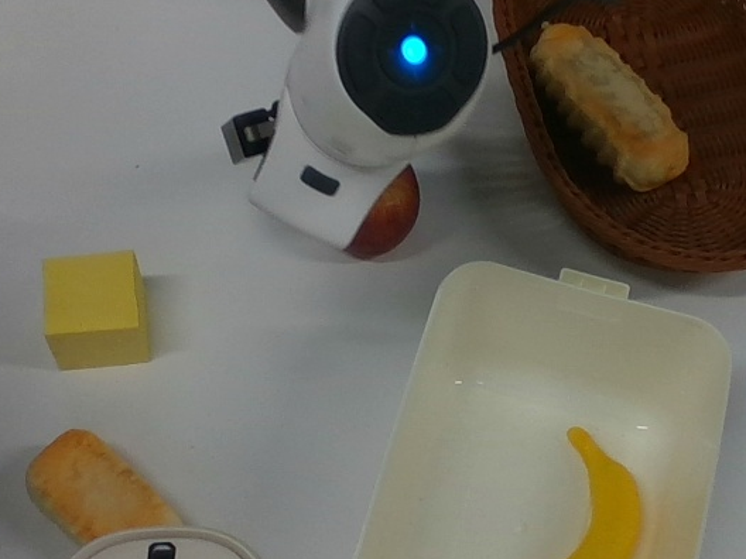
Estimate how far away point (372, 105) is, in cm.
55.5
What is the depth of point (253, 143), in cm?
78.4
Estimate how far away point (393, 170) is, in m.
0.693
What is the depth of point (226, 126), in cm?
81.8
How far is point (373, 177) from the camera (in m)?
0.693
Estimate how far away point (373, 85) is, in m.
0.551
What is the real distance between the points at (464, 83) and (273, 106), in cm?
28.6
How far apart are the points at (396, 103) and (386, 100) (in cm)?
0.5
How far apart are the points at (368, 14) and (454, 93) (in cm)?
5.2
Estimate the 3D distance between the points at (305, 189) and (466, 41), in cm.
17.0
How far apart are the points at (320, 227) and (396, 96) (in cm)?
16.0
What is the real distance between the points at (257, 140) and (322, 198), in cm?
10.9
